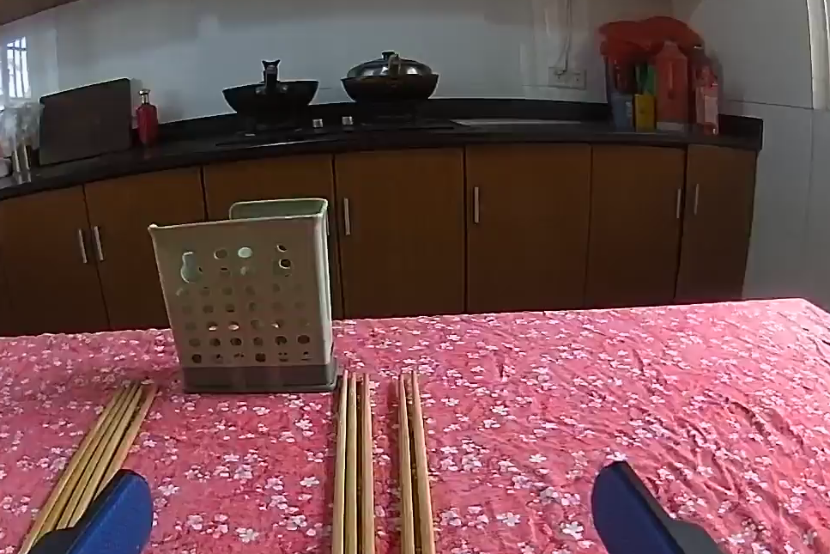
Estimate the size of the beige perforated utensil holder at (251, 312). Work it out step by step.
Real span ≈ 15.5 cm
Opposite edges: (237, 203), (249, 392)
Span in the image = sqrt((249 - 237)^2 + (392 - 203)^2) = 189 px
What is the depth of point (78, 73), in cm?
173.0
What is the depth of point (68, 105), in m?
1.711
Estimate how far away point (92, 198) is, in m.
1.388
